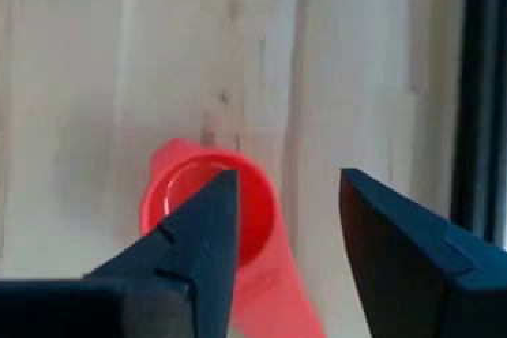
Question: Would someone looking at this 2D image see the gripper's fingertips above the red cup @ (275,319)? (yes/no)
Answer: yes

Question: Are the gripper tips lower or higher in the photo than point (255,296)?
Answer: higher

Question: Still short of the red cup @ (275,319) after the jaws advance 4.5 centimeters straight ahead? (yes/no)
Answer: yes

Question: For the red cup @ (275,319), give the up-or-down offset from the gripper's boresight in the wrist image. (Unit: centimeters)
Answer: down by 11.0

